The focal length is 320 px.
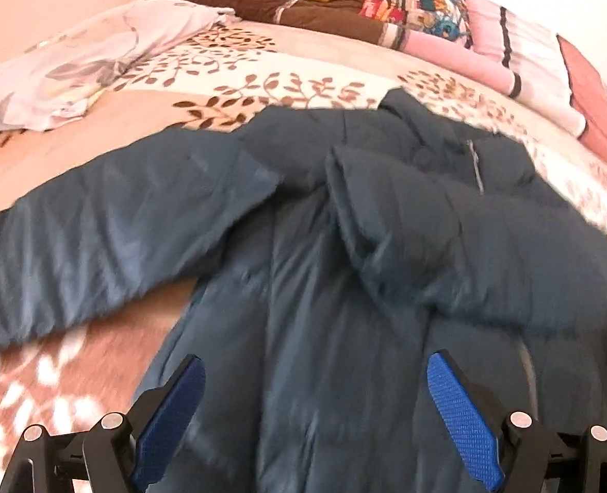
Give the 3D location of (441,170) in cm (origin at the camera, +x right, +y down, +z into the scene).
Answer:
(14.9, -8.5, 31.4)

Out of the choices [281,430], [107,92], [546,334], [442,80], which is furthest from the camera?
[442,80]

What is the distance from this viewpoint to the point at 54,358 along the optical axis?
0.522 feet

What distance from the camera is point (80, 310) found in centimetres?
16.4

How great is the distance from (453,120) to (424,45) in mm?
487

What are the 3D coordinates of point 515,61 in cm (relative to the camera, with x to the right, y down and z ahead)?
(70.9, -66.3, 75.7)

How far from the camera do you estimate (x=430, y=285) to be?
19.0 cm

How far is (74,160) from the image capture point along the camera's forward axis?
28.6cm

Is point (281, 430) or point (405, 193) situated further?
point (405, 193)

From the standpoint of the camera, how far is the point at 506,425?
0.193 ft

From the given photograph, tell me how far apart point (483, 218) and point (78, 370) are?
0.325 m

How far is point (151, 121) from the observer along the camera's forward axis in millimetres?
342

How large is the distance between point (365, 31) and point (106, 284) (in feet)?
2.863

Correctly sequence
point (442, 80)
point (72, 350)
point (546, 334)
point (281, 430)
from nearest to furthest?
point (281, 430) < point (72, 350) < point (546, 334) < point (442, 80)

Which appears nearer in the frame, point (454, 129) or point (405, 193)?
point (405, 193)

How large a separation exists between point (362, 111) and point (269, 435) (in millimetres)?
339

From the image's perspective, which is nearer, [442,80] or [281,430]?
[281,430]

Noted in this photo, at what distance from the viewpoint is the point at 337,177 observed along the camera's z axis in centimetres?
21.3

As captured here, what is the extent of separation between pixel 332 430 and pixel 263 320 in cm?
6.9

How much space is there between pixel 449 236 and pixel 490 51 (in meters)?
0.985

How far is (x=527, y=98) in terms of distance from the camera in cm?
70.9

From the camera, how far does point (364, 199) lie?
206mm

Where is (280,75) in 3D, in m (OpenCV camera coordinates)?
(-0.039, -0.282, 0.465)
